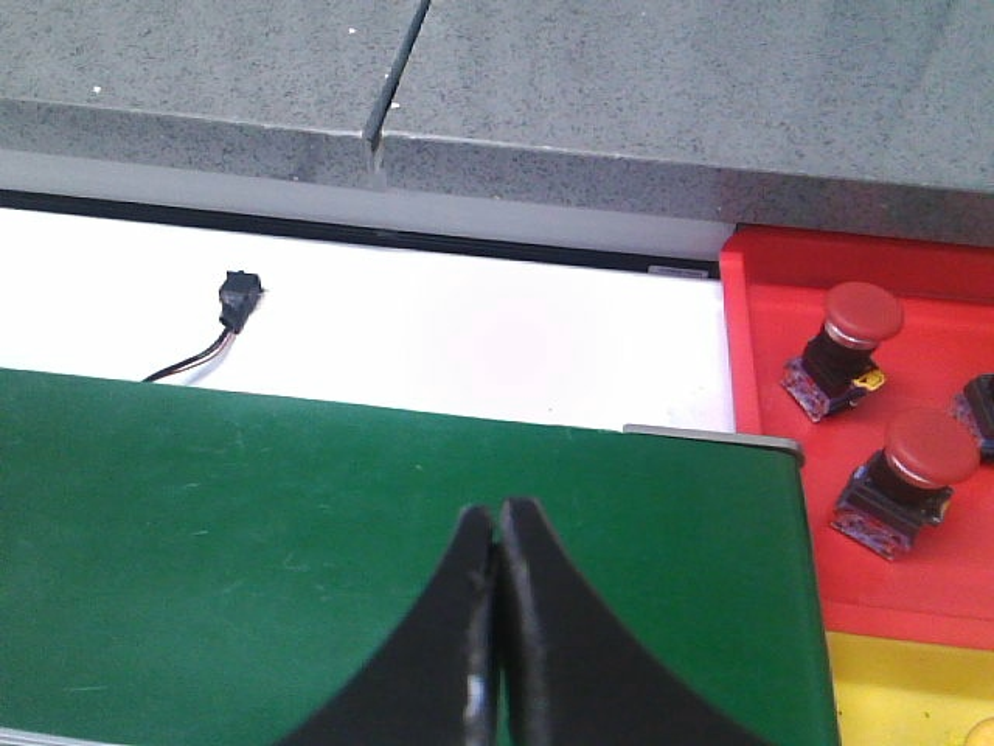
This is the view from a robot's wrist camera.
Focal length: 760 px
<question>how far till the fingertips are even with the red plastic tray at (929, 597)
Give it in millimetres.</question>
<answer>Still 204 millimetres.</answer>
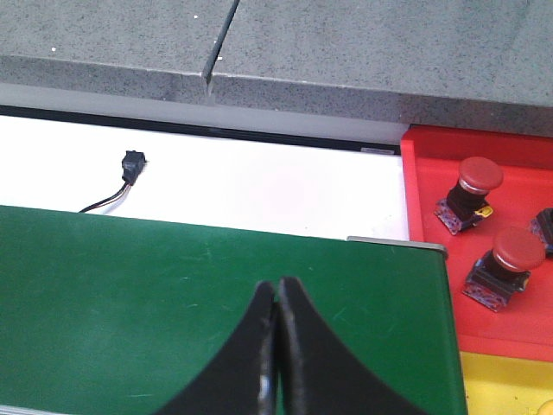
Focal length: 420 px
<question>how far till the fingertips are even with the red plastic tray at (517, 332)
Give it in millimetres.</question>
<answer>Still 203 millimetres.</answer>
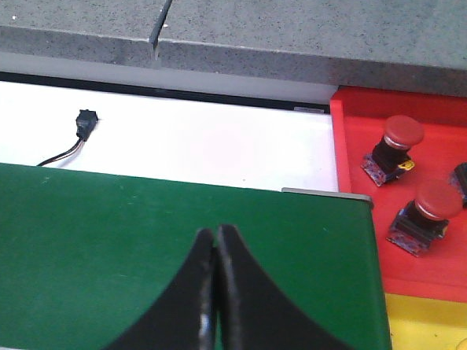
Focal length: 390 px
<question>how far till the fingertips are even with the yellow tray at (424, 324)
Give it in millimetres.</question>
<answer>Still 165 millimetres.</answer>
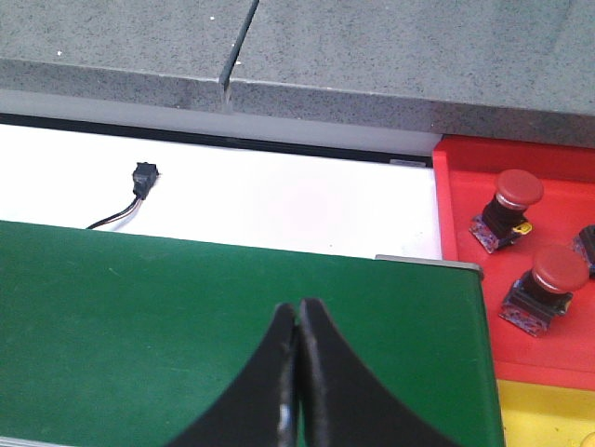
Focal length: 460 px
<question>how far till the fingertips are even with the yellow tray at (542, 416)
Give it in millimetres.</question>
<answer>Still 166 millimetres.</answer>
